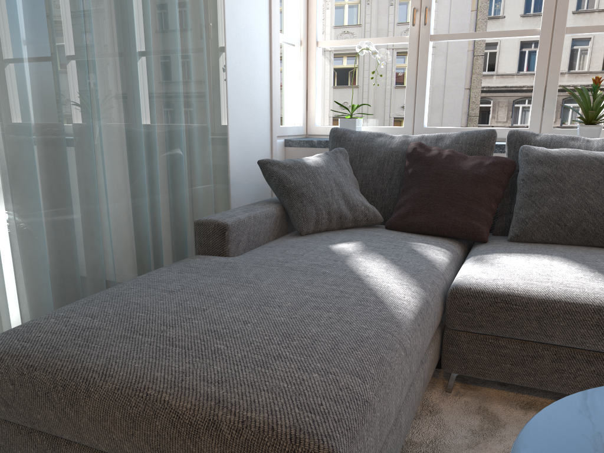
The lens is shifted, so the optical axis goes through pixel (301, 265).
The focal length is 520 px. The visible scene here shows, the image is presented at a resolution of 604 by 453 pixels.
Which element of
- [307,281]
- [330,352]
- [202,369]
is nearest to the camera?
[202,369]

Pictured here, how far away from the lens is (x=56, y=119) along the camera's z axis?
1624 mm

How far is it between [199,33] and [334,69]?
62.2 metres

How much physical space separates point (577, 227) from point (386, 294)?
1030 mm

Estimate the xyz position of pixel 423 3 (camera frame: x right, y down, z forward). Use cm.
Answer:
(68, -146, 290)

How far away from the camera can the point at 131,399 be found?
3.35 feet

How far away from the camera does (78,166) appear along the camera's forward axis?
1.72 m

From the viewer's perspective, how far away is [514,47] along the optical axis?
170 ft

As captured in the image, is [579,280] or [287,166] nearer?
[579,280]

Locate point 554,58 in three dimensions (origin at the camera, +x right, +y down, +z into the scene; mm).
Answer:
(1315, -1080, 2714)

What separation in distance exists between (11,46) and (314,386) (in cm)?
127

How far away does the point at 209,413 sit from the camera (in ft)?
3.15

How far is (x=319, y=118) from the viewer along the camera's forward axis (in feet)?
129

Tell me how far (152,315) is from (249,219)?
825mm

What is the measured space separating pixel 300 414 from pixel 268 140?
2214 mm

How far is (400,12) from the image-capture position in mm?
55609

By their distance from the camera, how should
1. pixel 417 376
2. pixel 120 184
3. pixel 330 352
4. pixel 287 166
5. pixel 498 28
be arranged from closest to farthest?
pixel 330 352
pixel 417 376
pixel 120 184
pixel 287 166
pixel 498 28

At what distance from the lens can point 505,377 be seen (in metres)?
1.69

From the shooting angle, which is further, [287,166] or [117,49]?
[287,166]

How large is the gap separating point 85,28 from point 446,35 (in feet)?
6.57

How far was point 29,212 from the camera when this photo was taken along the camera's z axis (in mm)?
1573

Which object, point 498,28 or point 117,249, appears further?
point 498,28

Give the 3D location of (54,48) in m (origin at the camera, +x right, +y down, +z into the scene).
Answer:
(-0.75, -0.66, 1.59)
